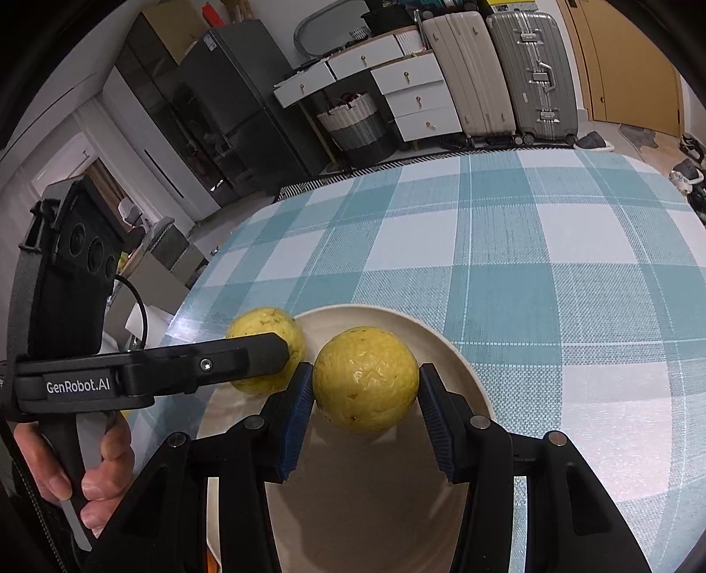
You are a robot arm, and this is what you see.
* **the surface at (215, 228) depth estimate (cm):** 227.7
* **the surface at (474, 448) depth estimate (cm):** 6.8
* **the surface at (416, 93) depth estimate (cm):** 116.4
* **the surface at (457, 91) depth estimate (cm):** 109.3
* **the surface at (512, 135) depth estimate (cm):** 117.6
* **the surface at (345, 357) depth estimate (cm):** 10.9
